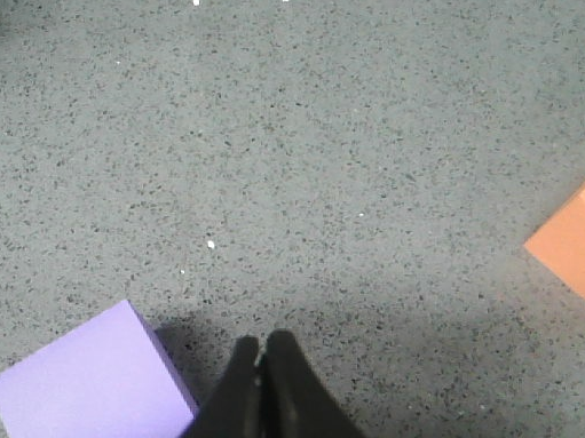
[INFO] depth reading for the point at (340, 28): 14.3 inches
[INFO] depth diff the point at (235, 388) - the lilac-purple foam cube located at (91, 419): -4.6 inches
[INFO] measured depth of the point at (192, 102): 13.2 inches
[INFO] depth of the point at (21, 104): 13.0 inches
